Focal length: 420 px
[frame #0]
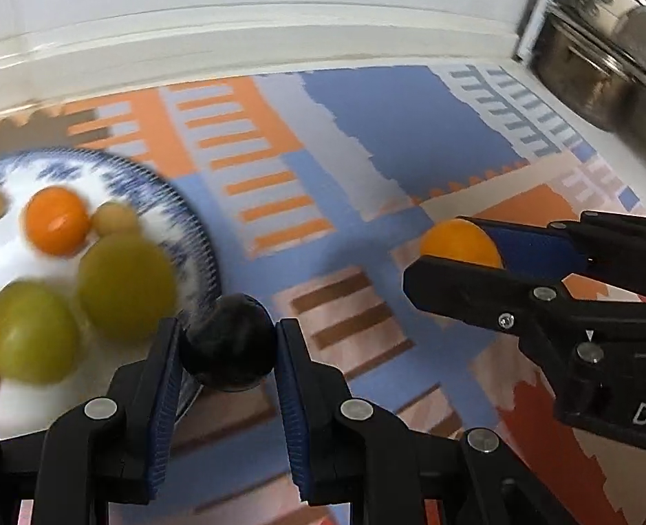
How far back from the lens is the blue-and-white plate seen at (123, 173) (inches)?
9.2 in
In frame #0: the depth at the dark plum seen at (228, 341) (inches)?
4.2 in
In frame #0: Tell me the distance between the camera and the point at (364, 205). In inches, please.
11.4 in
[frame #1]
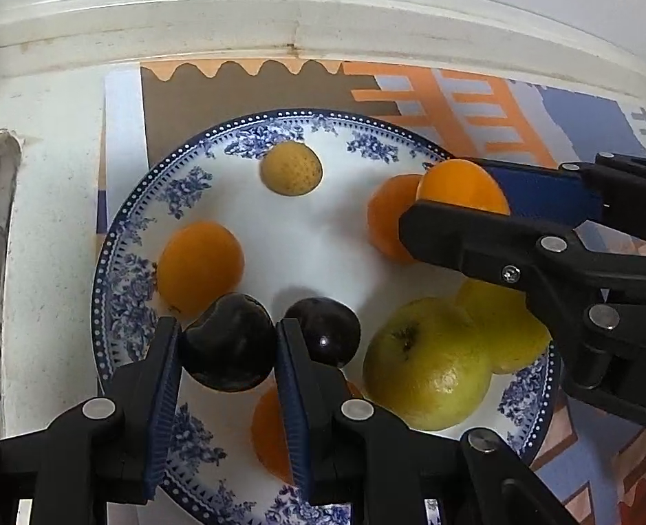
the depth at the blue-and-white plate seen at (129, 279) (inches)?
6.0 in
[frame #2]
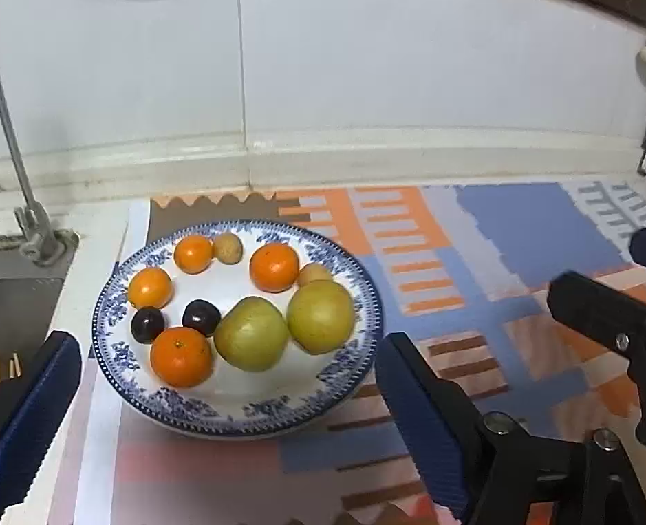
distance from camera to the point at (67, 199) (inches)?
16.2 in
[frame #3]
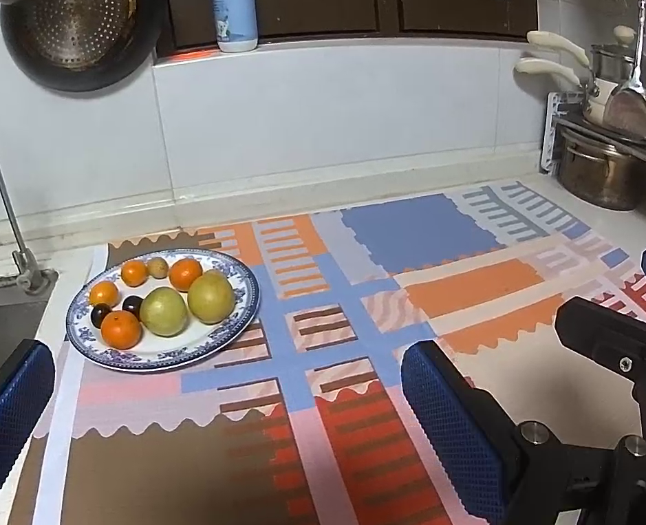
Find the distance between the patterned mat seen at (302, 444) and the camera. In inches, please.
12.1 in
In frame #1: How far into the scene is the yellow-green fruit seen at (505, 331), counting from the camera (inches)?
6.1 in
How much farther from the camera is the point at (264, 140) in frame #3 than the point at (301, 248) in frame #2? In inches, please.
8.7 in
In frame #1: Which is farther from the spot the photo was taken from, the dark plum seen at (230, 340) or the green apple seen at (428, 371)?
The green apple
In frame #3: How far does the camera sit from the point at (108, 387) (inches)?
13.5 in
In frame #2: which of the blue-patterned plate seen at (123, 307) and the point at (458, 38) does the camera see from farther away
The point at (458, 38)
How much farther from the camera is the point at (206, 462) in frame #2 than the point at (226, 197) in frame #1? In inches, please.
1.5 in
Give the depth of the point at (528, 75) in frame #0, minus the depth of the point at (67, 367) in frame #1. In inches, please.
17.7 in
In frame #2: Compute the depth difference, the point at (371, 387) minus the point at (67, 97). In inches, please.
-2.9 in
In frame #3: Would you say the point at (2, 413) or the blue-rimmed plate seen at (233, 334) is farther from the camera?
The blue-rimmed plate seen at (233, 334)
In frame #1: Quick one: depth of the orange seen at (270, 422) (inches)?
5.0 in
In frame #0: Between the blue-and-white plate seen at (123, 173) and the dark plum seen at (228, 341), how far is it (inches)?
7.0 in
